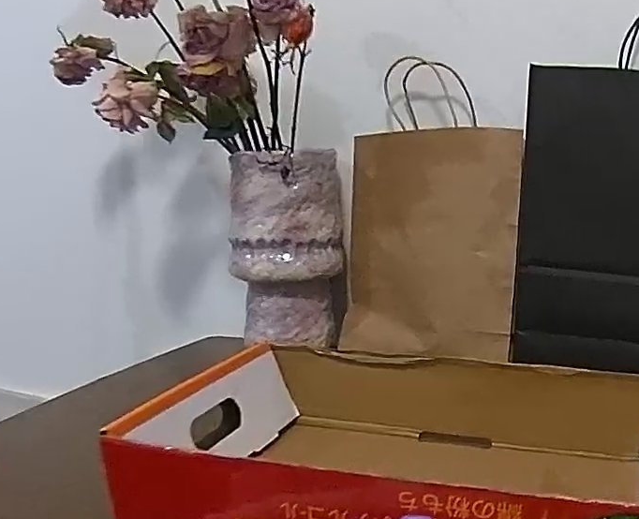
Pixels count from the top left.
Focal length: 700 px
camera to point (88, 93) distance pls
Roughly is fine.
approx. 105 cm
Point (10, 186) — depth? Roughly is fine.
approx. 116 cm
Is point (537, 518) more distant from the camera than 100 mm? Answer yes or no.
yes
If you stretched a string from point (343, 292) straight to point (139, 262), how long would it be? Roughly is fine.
approx. 36 cm
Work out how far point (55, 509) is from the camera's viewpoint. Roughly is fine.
approx. 43 cm
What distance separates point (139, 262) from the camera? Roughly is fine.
approx. 103 cm
